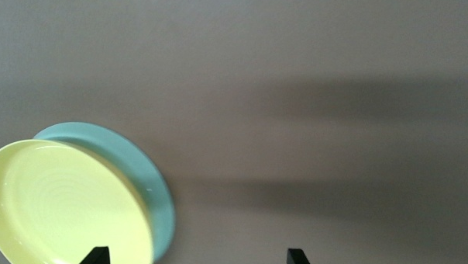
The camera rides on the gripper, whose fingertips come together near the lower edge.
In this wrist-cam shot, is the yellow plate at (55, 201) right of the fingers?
No.
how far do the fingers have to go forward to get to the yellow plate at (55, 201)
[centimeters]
The yellow plate at (55, 201) is 15.7 centimeters ahead.
